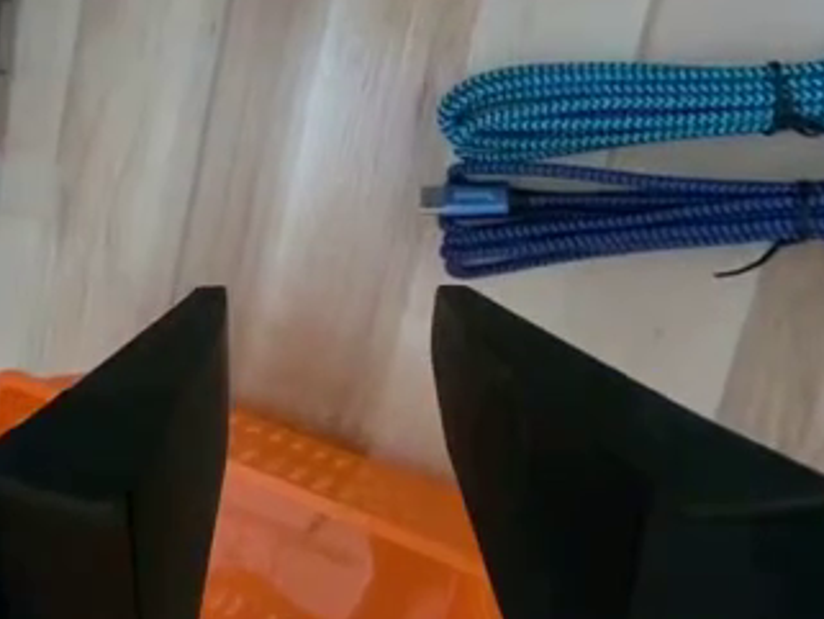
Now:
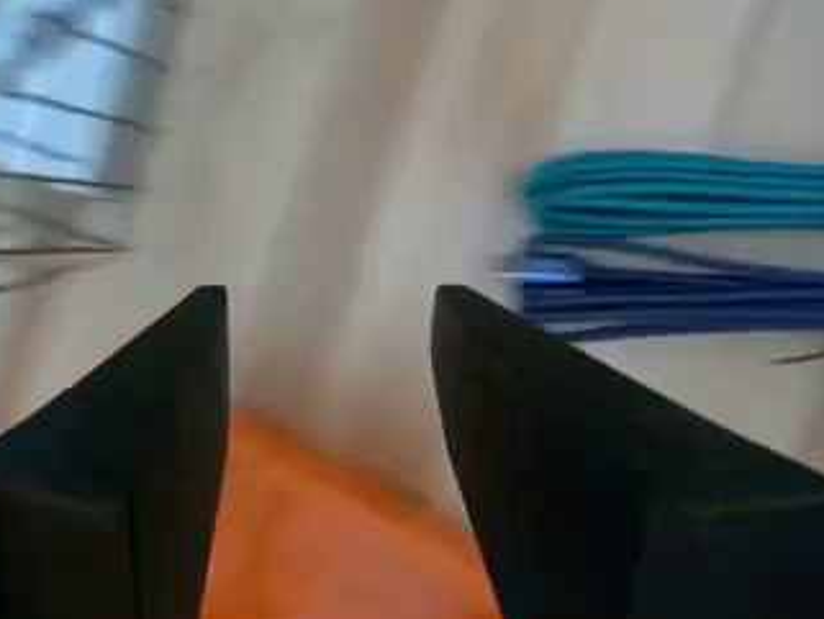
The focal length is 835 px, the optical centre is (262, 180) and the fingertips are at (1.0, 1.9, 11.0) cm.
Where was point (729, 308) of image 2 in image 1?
[666, 229]
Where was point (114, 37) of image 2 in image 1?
out of view
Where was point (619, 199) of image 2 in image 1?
[546, 118]
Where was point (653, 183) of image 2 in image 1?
[580, 99]
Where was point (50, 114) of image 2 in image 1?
out of view
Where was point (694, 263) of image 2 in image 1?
[626, 182]
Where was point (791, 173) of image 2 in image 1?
[726, 77]
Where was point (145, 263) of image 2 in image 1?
[21, 228]
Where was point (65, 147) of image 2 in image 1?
out of view
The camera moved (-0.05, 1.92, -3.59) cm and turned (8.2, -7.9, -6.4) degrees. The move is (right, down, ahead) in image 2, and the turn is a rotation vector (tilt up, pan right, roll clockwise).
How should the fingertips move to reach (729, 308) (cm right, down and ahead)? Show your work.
Match in image 1: (666, 229)
Lens distortion: small
With the camera's turn undone = (666, 229) rotated by (-8.2, 7.9, 6.4) degrees = (815, 417)
Parallax in y = 417 - 308 = 109 px
Pixels from centre = 417 - 180 = 237 px
Depth = (focal length * move down - pixels from centre * move ahead) / parallax = (835 * 1.92 - 237 * (-3.59)) / 109 = (1603.2 - (-850.83)) / 109 = 2454.03 / 109 = 22.5 cm
Right of the camera = (x - centre x) * depth / focal length = (729 - 262) * 22.5 / 835 = 12.6 cm
Down from the camera = (y - centre y) * depth / focal length = (308 - 180) * 22.5 / 835 = 3.4 cm
From the fingertips = (right, down, depth) - fingertips = (12.6, 3.4, 22.5) - (1.0, 1.9, 11.0) = (11.6, 1.5, 11.5) cm
Is that point where the fingertips would close? no
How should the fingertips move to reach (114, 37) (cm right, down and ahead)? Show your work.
Match in image 1: out of view, so can't triangulate
Depth: about 33.9 cm
Right of the camera = (x - centre x) * depth / focal length = (114 - 262) * 33.9 / 835 = -6.0 cm
Down from the camera = (y - centre y) * depth / focal length = (37 - 180) * 33.9 / 835 = -5.8 cm
From the fingertips = (right, down, depth) - fingertips = (-6.0, -5.8, 33.9) - (1.0, 1.9, 11.0) = (-7.0, -7.7, 22.9) cm
Is that point where the fingertips would close? no
